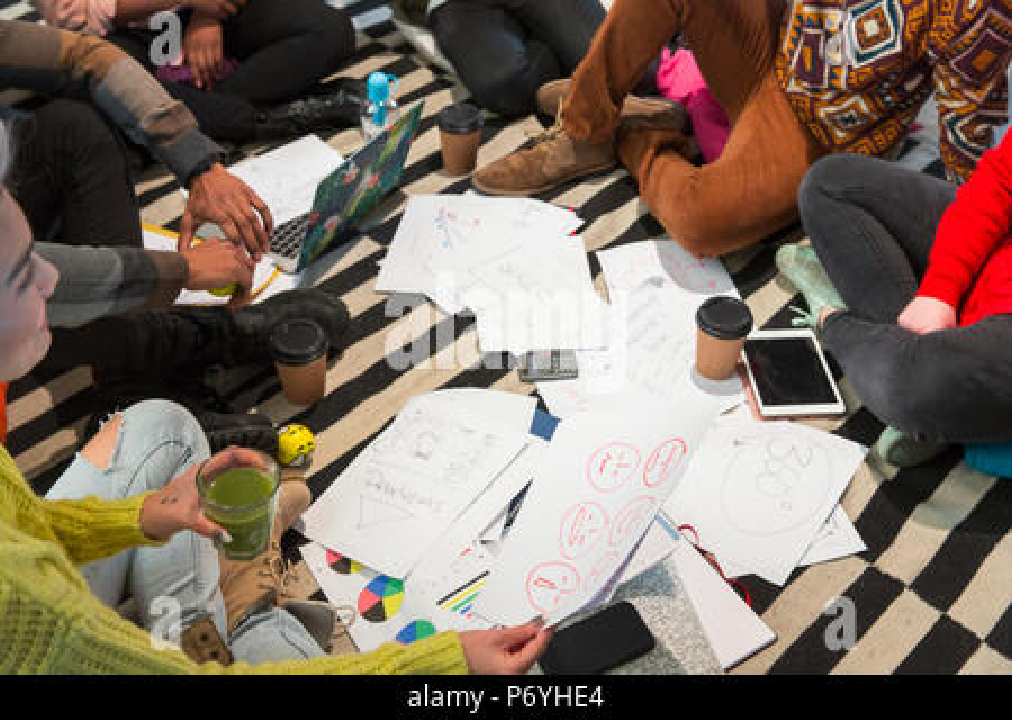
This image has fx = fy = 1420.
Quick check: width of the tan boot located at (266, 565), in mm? Roughly 98 mm
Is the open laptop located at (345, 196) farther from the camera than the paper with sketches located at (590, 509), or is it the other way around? The open laptop
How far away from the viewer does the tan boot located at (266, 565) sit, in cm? Roughly 180.9 cm
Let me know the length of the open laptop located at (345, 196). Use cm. Roughly 35.8 cm
